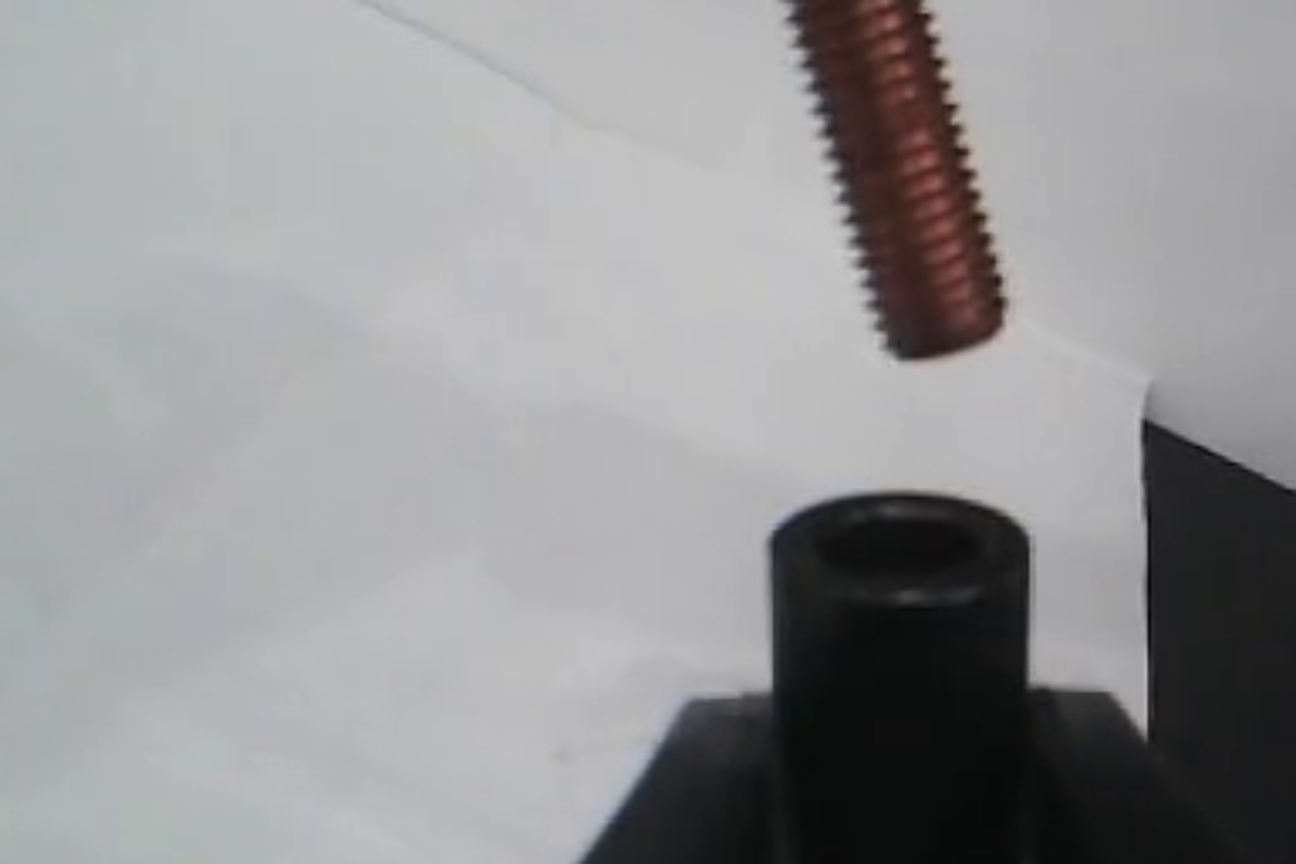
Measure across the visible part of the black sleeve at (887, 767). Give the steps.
True size ≈ 1.6 cm
Edge pixels: (781, 767), (1024, 767)
Size in pixels = 1024 − 781 = 243 px
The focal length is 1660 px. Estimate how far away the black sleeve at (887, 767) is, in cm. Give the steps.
Distance = focal length × true size ÷ size in pixels = 1660 × 1.6 ÷ 243 = 10.9 cm
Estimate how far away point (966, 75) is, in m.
0.66
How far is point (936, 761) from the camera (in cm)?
10.3
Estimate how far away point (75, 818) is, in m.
0.35
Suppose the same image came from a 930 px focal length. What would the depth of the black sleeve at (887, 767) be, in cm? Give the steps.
Distance = focal length × true size ÷ size in pixels = 930 × 1.6 ÷ 243 = 6.1 cm
